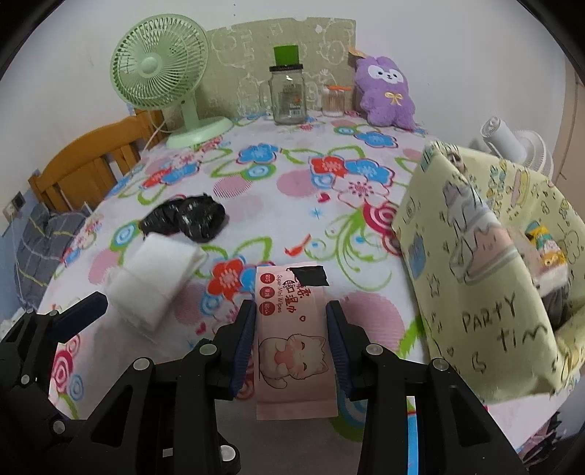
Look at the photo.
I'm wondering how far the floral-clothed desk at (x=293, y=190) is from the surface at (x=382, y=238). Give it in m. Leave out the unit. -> 0.12
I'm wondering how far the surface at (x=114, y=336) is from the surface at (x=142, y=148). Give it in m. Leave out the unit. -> 0.67
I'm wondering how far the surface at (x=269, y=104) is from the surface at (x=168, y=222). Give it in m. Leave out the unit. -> 0.48
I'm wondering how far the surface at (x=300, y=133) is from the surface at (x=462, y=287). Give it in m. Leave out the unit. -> 0.39
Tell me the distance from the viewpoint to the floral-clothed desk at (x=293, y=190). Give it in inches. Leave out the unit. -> 10
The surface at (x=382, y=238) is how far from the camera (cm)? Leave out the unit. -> 20
